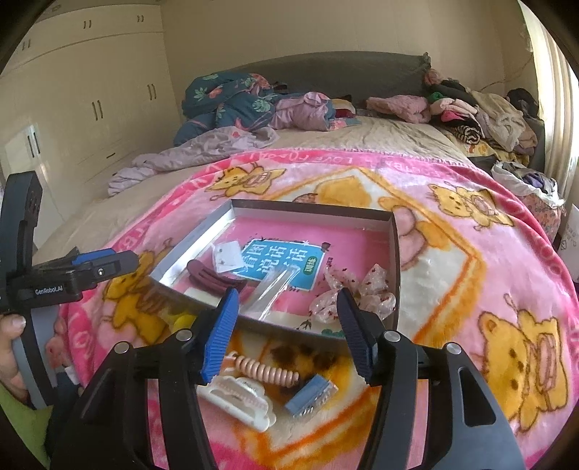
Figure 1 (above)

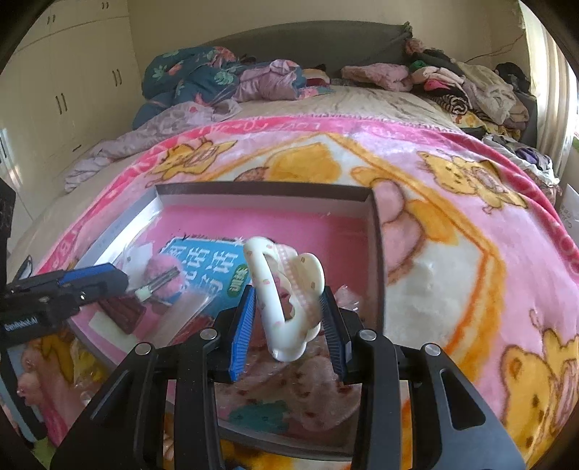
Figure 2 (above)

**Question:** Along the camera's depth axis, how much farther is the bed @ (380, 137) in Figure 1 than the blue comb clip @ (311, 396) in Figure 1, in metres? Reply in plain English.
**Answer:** That's about 0.743 m.

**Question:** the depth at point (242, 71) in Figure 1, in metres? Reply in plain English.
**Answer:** 1.787 m or so.

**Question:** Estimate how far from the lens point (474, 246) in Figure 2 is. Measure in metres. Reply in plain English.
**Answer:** 0.179 m.

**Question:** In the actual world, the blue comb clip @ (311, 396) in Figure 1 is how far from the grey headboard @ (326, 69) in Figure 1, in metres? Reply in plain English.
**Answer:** Straight line: 2.147 m.

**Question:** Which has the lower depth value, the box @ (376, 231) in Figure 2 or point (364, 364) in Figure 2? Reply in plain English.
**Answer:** That would be point (364, 364) in Figure 2.

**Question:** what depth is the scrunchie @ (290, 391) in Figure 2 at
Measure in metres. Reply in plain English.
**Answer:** The camera is 0.117 m from the scrunchie @ (290, 391) in Figure 2.

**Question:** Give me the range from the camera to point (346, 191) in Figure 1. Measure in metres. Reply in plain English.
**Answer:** The camera is 0.468 m from point (346, 191) in Figure 1.

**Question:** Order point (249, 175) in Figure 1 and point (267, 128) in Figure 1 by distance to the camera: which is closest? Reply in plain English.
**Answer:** Looks like point (249, 175) in Figure 1.

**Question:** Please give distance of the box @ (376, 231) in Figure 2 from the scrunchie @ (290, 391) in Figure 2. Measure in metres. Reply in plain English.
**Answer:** ~0.138 m

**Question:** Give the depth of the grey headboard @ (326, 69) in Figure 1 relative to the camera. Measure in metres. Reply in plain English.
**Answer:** Somewhere near 1.526 m.

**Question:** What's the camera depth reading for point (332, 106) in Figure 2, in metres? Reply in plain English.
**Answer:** Looks like 0.753 m.

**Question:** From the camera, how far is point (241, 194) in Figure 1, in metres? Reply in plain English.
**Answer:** About 0.515 m.

